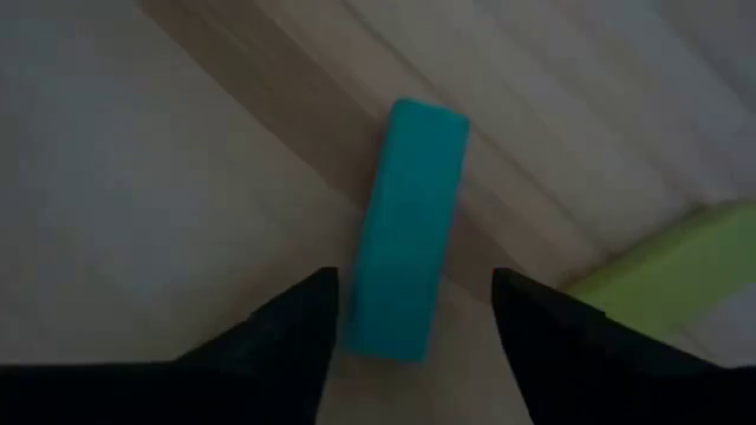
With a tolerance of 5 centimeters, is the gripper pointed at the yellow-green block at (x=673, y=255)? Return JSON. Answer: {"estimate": false}
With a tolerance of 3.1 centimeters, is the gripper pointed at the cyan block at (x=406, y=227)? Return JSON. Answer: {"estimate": true}
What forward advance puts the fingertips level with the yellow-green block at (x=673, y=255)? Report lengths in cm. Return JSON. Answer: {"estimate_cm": 1.7}
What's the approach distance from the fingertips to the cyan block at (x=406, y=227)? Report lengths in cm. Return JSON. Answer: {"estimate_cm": 0.6}
